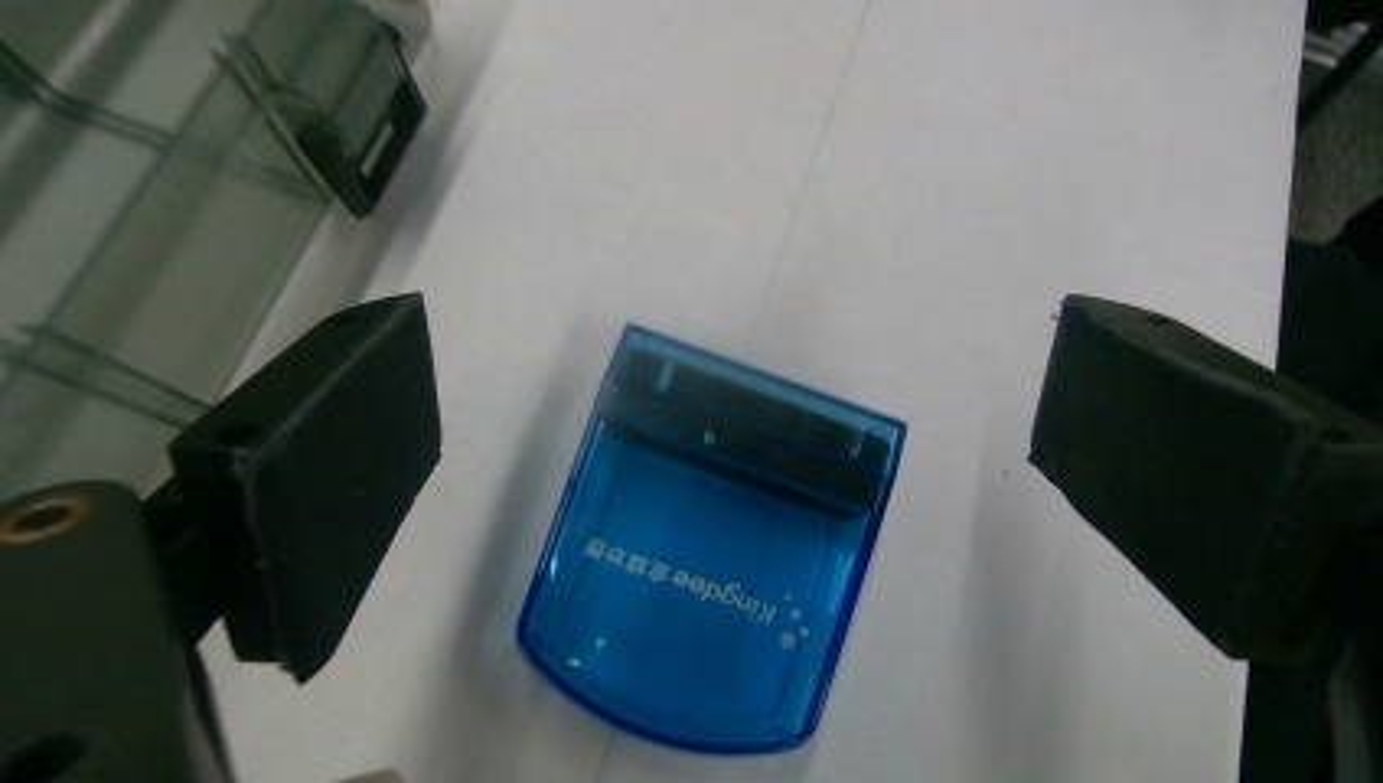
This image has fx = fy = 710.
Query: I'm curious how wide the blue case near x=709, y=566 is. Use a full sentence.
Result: The true width of the blue case near x=709, y=566 is 49 mm.
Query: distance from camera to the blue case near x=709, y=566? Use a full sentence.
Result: The distance from the camera to the blue case near x=709, y=566 comes out to 110 mm.
